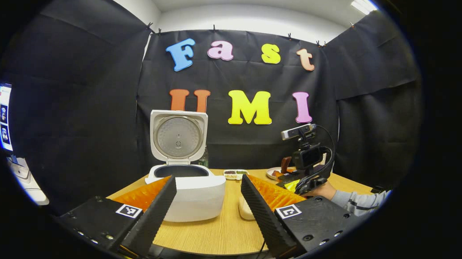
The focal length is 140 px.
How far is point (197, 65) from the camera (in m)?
1.226
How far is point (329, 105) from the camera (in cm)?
102.7
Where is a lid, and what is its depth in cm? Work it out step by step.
Location: (178, 127)
Edge pixels: (150, 137), (206, 137)
Size in pixels = 206 - 150 = 56 px
Real size: about 22.3 cm
Distance from the camera = focal length * real size / size in pixels = 140 * 22.3 / 56 = 55.8 cm
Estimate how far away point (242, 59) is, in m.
1.215
